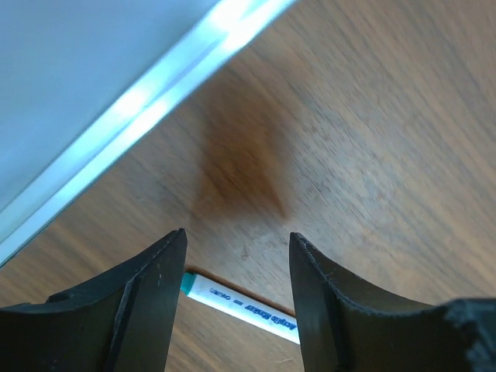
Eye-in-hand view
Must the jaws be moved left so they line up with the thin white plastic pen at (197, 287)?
yep
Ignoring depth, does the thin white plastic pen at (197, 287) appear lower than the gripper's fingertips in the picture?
yep
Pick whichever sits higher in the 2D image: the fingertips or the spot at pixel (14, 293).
the fingertips
